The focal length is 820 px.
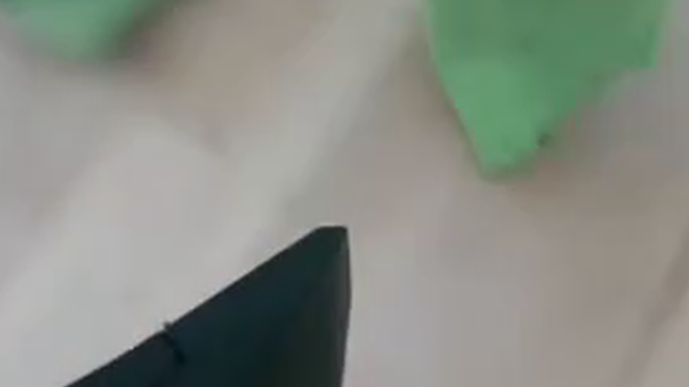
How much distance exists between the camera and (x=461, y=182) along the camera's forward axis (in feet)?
1.365

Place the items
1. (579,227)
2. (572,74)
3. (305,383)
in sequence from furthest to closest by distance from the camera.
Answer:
(579,227), (572,74), (305,383)

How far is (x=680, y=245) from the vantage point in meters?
0.392

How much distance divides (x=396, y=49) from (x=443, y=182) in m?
0.081

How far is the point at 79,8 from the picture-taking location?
0.440m

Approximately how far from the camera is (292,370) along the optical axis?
0.084m

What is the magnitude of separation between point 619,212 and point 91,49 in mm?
295

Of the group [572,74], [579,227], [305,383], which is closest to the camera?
[305,383]

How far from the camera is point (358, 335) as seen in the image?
15.83 inches

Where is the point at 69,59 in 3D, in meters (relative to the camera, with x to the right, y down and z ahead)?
(-0.148, -0.074, 0.464)

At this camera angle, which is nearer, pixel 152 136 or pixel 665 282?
pixel 665 282

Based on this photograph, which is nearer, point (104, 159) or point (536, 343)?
point (536, 343)

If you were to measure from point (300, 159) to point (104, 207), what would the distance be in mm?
102

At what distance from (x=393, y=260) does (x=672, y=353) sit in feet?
0.468

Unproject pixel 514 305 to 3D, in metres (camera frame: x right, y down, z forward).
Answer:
(0.084, 0.054, 0.396)

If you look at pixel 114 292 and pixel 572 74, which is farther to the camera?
pixel 114 292

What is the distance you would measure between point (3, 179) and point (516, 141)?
265mm

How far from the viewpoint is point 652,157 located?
40.6cm

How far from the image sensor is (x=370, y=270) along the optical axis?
1.344 ft

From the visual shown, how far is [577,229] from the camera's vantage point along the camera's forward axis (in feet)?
1.317

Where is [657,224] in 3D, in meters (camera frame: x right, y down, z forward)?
(0.159, 0.016, 0.397)

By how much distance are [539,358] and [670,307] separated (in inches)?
2.72

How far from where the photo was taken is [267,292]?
0.086 meters
